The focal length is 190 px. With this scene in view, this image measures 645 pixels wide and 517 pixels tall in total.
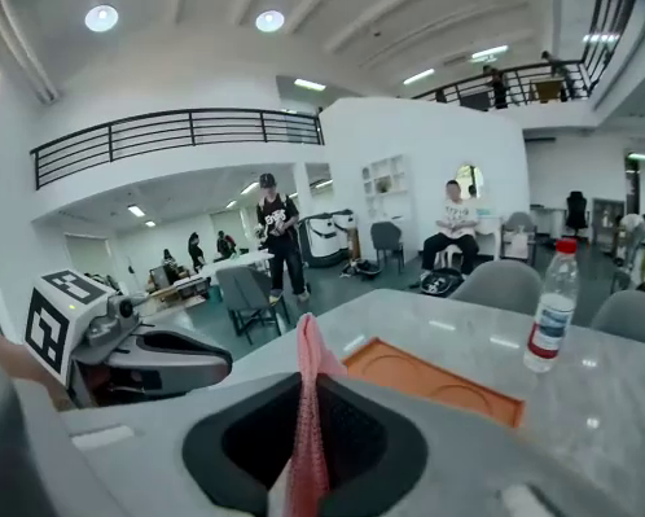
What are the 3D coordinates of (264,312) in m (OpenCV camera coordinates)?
(-0.685, 0.643, 2.206)

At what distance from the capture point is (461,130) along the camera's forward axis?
2.41m

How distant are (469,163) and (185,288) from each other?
5408 millimetres

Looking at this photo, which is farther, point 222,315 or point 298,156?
point 298,156

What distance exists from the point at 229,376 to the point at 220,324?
2173 millimetres

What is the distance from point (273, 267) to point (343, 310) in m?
1.82

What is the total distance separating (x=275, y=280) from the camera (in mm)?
2303

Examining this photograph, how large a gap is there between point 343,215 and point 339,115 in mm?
2277

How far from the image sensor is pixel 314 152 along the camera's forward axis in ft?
14.56

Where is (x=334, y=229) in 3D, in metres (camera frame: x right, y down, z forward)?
(0.255, -0.594, 4.058)

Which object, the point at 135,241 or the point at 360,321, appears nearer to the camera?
the point at 360,321

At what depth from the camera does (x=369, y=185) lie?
12.647ft

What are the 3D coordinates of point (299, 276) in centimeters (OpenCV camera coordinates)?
(-29.1, 23.0, 248.3)

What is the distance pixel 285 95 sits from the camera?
504.1 centimetres

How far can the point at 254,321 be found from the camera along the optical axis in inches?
82.89

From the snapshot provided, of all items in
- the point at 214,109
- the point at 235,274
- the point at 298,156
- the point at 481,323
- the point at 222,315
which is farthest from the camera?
the point at 298,156

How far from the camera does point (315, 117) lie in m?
4.52

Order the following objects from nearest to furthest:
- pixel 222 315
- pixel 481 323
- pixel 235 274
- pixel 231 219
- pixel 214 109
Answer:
1. pixel 481 323
2. pixel 235 274
3. pixel 222 315
4. pixel 214 109
5. pixel 231 219

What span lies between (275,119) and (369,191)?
8.626ft

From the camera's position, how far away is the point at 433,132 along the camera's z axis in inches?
106.99

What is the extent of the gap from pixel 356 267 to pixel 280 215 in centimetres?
149.6

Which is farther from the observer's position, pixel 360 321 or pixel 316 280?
pixel 316 280

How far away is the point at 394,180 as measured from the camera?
3446mm
